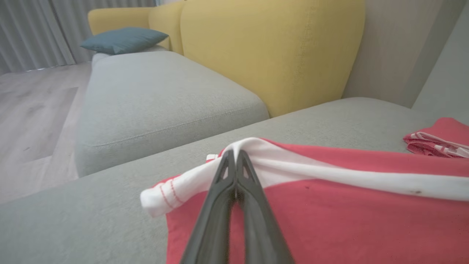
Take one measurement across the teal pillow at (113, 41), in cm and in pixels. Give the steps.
Actual size ~ 65.8 cm
Endpoints: (81, 46), (167, 34)
Size in the image = sqrt((167 - 81)**2 + (46 - 34)**2) = 87 px
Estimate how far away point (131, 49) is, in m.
1.238
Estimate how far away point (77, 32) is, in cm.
248.1
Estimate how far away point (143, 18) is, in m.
2.098
